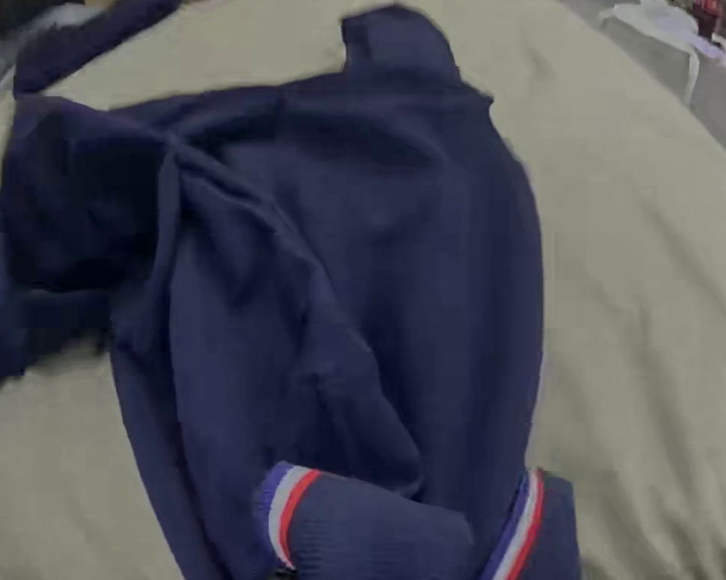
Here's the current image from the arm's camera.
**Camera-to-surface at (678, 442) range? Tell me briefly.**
Roughly 15.6 centimetres from the viewpoint.

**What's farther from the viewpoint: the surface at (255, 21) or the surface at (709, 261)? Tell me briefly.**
The surface at (255, 21), I'd say.

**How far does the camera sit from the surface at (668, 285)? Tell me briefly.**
About 20.7 centimetres from the camera.

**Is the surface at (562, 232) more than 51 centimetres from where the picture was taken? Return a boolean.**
false

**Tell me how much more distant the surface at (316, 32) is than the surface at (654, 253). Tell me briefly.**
Around 28.2 centimetres, I think.

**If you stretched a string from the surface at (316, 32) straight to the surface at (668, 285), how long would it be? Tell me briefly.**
Roughly 50.5 centimetres in a straight line.

